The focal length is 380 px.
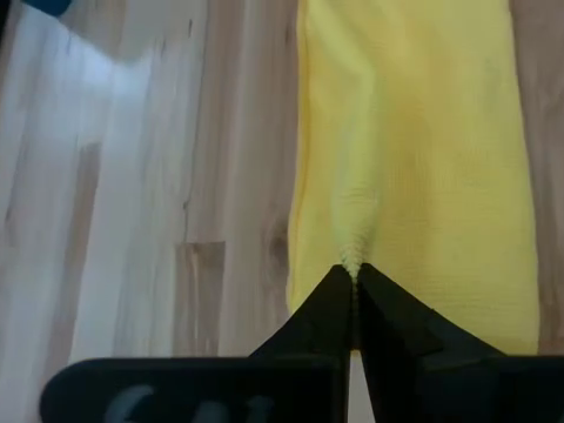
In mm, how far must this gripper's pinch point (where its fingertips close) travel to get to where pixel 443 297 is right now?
51

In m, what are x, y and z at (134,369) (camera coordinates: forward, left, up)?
(0.036, 0.013, -0.015)

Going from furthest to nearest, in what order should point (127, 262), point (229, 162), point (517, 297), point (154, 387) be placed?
point (127, 262) > point (229, 162) > point (517, 297) > point (154, 387)

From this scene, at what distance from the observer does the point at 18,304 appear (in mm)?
324

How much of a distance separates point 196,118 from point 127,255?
4.02 inches

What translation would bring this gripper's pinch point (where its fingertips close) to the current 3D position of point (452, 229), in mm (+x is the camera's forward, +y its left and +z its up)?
(34, -46, 13)

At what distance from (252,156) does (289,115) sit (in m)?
0.03

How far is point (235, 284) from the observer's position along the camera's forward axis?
20.8cm

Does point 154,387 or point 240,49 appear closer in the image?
point 154,387

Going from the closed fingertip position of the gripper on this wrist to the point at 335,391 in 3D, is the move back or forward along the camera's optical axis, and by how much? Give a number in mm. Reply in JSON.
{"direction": "back", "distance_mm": 73}

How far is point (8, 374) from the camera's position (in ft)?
1.01

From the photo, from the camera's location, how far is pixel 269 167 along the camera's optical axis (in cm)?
21.2

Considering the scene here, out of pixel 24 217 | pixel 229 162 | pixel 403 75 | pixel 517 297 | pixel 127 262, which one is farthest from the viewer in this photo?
pixel 24 217

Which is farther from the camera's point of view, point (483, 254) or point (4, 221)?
point (4, 221)

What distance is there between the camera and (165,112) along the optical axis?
0.27 m

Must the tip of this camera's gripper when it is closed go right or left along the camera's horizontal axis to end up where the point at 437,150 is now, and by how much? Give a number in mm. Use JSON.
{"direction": "right", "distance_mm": 44}

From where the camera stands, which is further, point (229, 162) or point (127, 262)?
point (127, 262)

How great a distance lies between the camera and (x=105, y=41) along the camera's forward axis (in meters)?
0.34

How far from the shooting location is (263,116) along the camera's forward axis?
0.22 meters

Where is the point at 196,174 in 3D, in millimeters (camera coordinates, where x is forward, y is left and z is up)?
(243, 52, 23)

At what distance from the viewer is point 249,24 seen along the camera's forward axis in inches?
9.66

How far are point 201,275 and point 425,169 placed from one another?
13.8 centimetres

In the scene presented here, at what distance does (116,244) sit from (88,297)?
4.3 cm

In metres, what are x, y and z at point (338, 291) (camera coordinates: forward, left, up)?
(0.084, -0.013, -0.018)

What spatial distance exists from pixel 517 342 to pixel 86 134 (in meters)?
0.33

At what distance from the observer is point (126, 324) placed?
9.78 inches

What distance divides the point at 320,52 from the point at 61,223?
9.68 inches
